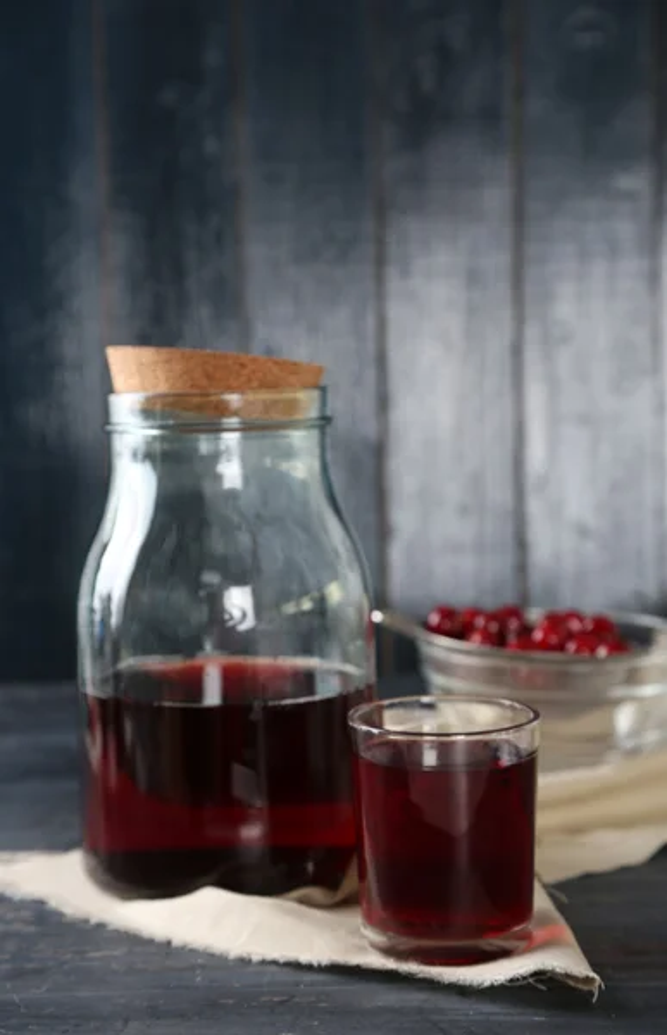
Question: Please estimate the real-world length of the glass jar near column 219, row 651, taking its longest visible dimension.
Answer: Estimated 18.3 centimetres.

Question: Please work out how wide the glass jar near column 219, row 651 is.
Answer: About 10.8 centimetres.

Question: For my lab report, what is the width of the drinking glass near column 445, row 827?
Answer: Something like 5.8 centimetres.

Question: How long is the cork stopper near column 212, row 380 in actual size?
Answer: Looks like 7.6 centimetres.

